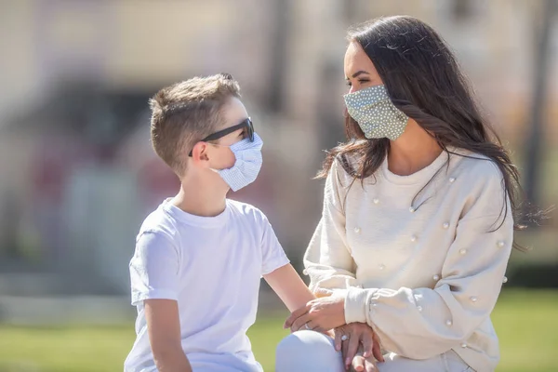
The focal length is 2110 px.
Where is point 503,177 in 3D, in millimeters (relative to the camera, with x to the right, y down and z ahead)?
(801, -32, 7520)

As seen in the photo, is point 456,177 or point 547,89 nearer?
point 456,177

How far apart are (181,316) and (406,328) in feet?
2.54

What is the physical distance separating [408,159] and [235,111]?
3.05 ft

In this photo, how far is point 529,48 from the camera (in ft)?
125

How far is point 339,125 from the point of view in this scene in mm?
37687

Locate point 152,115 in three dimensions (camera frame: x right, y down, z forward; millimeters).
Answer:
(-438, -244, 7332)

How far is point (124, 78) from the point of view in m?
44.0

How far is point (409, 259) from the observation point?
24.9ft

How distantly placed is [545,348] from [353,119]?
11.6 metres

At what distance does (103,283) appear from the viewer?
2855 cm

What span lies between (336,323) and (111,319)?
16.4m

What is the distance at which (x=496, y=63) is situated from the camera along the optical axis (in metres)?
45.2

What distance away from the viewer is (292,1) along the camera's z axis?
40.1 meters

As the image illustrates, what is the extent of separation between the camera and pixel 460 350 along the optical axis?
290 inches

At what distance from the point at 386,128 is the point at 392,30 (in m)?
0.36

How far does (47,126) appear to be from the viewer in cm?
4025

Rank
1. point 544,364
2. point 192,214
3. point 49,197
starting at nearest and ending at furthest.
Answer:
point 192,214
point 544,364
point 49,197

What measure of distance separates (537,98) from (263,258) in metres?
27.4

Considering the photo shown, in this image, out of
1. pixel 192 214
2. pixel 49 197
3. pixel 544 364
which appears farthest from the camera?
pixel 49 197

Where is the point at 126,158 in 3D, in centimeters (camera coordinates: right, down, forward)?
(-205, -37, 2841)

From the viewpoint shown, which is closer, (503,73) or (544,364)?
(544,364)
